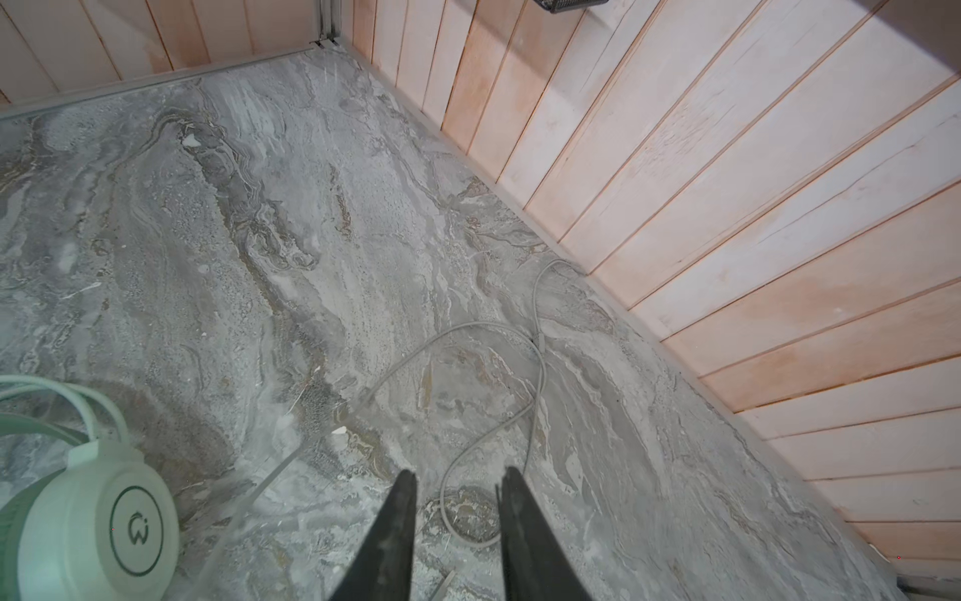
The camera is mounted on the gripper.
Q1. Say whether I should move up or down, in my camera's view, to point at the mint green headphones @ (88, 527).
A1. Down

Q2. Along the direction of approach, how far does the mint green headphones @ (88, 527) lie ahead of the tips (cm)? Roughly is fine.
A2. 5 centimetres

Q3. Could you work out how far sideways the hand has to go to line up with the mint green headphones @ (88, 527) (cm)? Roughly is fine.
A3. 20 centimetres to the left

